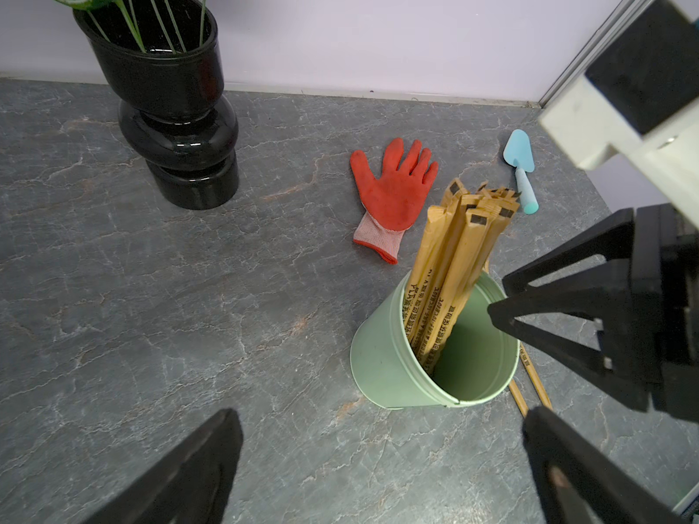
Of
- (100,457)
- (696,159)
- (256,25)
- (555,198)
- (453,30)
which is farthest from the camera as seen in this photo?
(555,198)

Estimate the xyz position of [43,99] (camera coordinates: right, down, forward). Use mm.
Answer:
(-367, -185, 392)

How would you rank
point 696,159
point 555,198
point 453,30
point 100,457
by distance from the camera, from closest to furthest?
point 696,159 → point 100,457 → point 453,30 → point 555,198

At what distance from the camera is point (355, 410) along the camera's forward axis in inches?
12.65

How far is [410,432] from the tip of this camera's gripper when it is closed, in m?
0.267

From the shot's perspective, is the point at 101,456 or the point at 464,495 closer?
the point at 101,456

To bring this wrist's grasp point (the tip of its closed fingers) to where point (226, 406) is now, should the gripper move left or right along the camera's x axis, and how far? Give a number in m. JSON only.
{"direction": "left", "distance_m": 0.127}

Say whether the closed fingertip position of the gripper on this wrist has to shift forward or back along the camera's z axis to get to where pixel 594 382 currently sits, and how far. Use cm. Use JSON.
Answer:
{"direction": "forward", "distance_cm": 3.1}

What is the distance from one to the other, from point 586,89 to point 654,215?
76 millimetres

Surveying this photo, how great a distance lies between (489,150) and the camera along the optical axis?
1.853ft

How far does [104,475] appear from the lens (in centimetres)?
26.4

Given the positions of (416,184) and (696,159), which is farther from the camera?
(416,184)

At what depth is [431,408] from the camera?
1.108 feet

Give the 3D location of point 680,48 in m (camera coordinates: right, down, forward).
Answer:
(0.098, -0.059, 0.077)

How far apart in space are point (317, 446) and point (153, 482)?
265 millimetres

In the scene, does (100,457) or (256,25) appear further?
(256,25)

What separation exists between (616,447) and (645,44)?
1.607ft

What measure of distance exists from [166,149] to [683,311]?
37.8 cm

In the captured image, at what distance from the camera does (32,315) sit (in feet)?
0.986

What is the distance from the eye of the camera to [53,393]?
28.0 cm

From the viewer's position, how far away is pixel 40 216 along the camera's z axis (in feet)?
1.108

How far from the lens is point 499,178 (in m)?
0.537

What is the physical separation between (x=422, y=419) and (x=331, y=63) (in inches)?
20.97

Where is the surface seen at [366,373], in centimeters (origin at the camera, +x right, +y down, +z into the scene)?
(1.8, 10.2, 29.0)

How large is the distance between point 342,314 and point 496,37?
58.4 centimetres

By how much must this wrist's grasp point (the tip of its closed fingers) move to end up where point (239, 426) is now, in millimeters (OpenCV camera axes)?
(-45, 2, 7)

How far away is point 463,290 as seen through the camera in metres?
0.203
